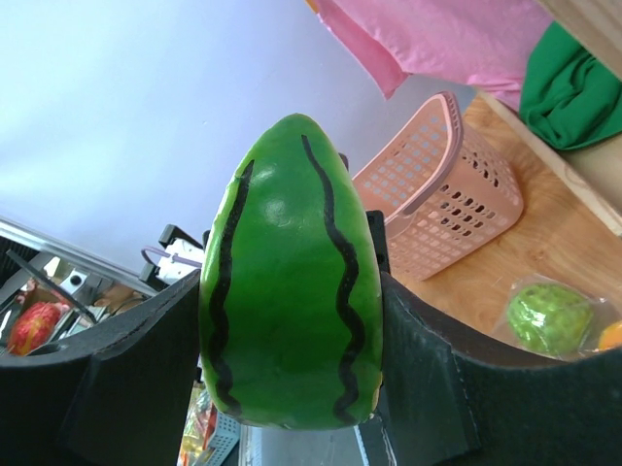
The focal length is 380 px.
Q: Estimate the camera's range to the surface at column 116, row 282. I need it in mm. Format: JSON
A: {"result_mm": 977}
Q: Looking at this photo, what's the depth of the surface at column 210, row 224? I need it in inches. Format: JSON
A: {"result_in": 36.4}
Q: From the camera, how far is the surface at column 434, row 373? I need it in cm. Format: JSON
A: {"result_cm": 7.6}
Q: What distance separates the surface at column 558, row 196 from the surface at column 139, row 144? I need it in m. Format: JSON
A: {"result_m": 0.793}
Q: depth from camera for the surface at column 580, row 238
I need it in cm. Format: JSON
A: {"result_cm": 45.8}
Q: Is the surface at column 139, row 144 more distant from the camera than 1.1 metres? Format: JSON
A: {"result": false}
